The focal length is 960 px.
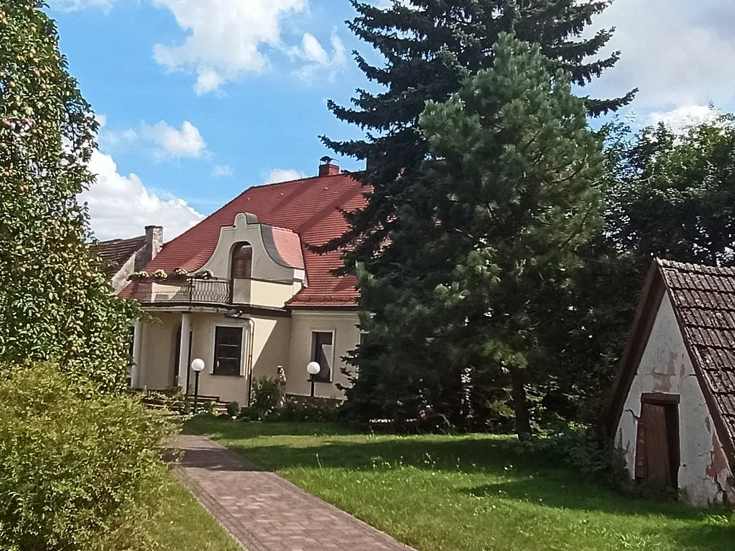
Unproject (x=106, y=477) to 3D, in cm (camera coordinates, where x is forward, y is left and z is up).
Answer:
(622, 170, -132)

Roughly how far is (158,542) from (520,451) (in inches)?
444

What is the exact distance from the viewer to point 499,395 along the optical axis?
21.4 meters

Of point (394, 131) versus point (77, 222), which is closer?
point (77, 222)

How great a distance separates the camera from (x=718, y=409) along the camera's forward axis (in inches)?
481

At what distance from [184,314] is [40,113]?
1963 cm

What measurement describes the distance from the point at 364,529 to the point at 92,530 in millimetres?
4881

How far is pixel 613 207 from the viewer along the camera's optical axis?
2004 cm

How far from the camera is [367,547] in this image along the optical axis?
958cm

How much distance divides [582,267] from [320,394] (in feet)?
44.4

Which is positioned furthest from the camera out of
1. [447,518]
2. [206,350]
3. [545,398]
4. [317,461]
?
[206,350]

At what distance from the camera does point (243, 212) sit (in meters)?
35.8

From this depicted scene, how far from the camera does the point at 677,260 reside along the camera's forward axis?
19.2 m

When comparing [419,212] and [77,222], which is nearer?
[77,222]

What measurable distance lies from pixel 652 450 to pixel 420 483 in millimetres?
3323

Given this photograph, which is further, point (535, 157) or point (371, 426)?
point (371, 426)

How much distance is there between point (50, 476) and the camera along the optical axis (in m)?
5.92

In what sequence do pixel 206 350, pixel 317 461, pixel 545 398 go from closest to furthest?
pixel 317 461, pixel 545 398, pixel 206 350

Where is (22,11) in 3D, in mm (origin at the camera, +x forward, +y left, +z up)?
(11315, 4091, 3135)

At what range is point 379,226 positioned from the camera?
24525mm

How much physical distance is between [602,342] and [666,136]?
5448 mm

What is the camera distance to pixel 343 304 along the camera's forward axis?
95.8 feet

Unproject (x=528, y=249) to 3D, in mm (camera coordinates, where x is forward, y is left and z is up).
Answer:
(17641, -2916, 477)
